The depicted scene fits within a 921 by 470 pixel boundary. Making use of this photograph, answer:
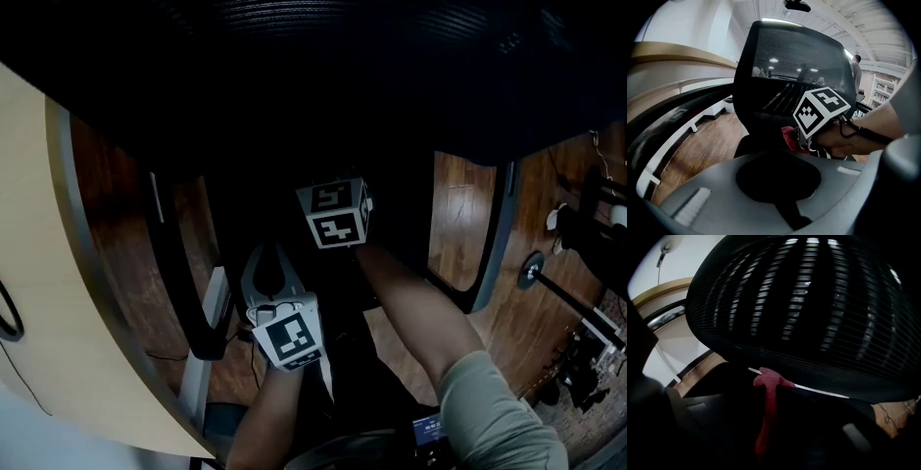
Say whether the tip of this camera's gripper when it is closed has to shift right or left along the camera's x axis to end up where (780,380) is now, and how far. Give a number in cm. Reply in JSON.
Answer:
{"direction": "right", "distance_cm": 2.1}

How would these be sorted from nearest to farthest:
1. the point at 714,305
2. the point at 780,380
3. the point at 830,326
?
the point at 830,326 < the point at 714,305 < the point at 780,380

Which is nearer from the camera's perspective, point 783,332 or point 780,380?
point 783,332

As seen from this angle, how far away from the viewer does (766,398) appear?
0.298 ft

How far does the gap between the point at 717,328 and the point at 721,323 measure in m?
0.027

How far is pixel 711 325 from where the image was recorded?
96 mm

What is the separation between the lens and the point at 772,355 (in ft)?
0.303

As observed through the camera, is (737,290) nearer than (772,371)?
Yes

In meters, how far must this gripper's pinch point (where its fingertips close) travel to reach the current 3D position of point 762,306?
0.105

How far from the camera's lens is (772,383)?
10.4 cm

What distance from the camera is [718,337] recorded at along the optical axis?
10.7 cm

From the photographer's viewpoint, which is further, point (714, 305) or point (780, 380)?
point (780, 380)

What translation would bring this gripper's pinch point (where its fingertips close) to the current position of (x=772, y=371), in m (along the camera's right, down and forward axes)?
(0.007, -0.016, 0.013)

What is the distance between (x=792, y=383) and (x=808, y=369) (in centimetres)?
4.8

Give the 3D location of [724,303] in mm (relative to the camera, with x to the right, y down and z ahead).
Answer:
(-48, -48, 54)

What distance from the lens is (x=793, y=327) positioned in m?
0.048

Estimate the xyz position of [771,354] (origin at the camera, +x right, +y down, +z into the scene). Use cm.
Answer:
(-0.2, 0.5, 9.2)

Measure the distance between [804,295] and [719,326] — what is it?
0.324 ft

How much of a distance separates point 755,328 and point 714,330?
0.099m

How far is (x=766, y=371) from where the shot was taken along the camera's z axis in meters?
0.121

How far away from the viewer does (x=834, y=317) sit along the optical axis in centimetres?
3.3

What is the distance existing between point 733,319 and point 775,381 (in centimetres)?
10.3

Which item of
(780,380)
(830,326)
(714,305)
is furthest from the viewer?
(780,380)

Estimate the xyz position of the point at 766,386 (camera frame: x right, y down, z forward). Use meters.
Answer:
(-0.010, 0.056, 0.100)

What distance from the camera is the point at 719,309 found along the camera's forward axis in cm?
6.0
